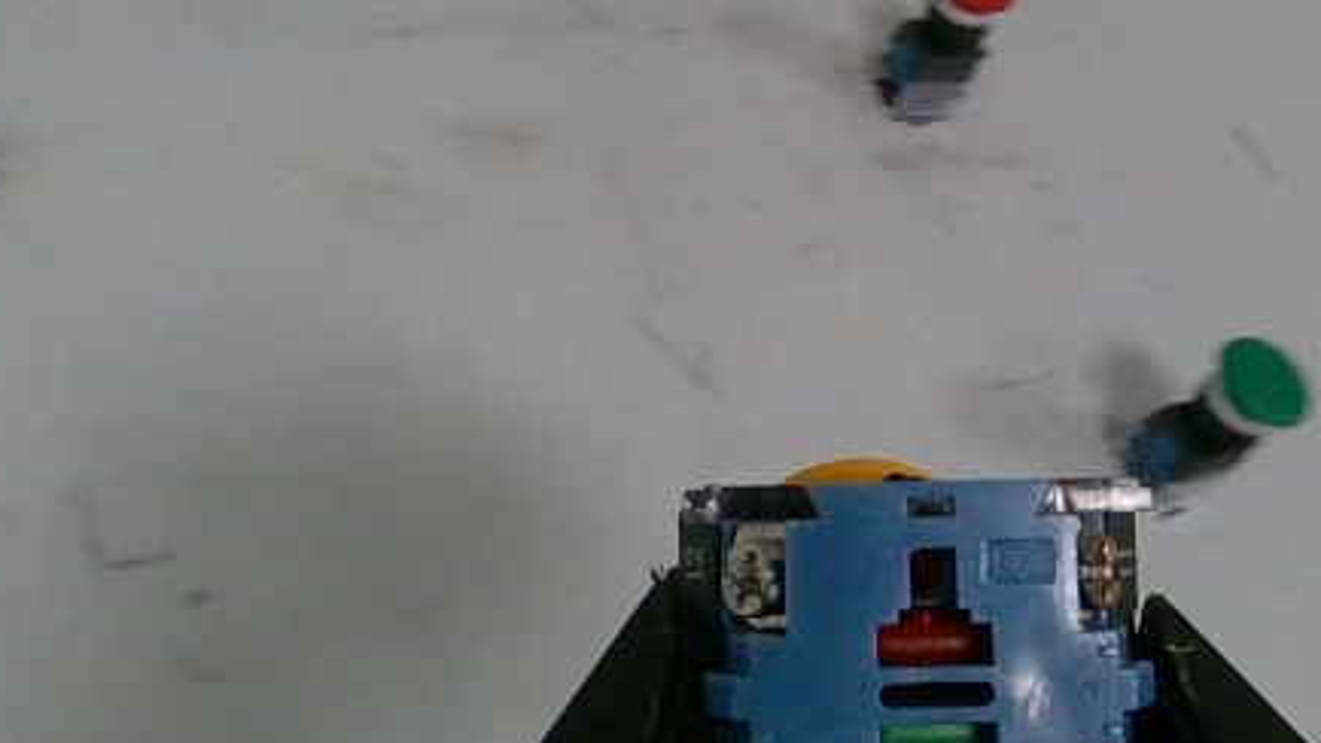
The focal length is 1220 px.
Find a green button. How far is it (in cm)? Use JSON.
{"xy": [1261, 379], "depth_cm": 43.4}
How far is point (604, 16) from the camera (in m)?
0.539
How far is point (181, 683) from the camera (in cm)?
32.5
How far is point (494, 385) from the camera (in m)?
0.413
